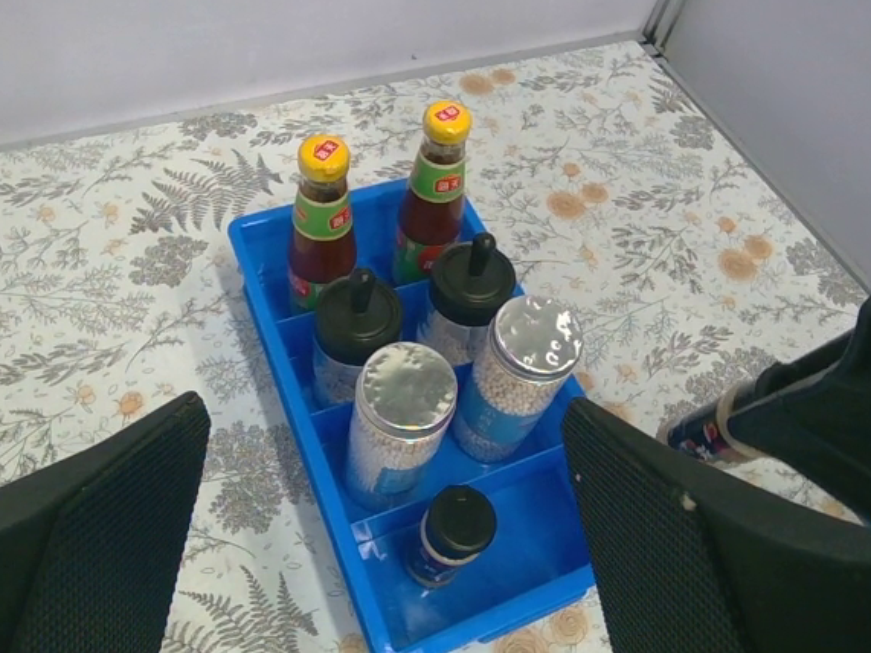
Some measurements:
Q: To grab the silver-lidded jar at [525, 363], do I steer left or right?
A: The answer is right.
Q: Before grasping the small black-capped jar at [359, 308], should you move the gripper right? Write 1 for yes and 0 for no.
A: 0
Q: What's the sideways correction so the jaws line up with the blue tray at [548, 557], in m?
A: 0.113 metres right to line up with the blue tray at [548, 557].
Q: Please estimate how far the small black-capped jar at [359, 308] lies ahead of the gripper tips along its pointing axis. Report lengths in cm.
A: About 20.9 centimetres, forward only.
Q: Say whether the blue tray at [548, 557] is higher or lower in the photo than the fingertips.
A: The blue tray at [548, 557] is lower in the photo.
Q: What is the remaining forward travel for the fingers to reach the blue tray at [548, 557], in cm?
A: Looks like 9.6 centimetres.
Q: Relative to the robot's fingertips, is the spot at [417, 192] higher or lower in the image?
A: The spot at [417, 192] is higher in the image.
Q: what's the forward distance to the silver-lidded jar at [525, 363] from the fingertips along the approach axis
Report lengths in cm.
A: Approx. 15.2 centimetres.
